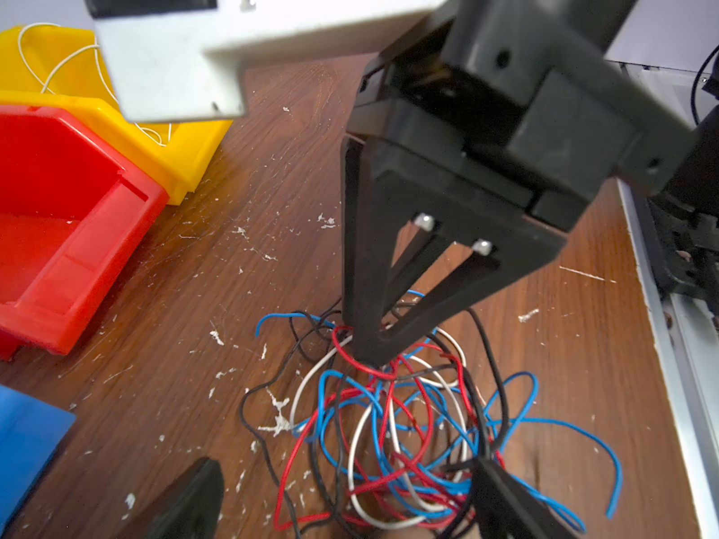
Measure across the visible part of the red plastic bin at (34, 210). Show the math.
Physical span: about 13.3 cm
Edge pixels: (26, 344), (41, 107)
Apparent span = sqrt((41 - 26)^2 + (344 - 107)^2) = 237 px
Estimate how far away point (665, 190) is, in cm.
24.1
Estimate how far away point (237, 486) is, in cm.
14.4
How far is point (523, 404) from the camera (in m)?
0.167
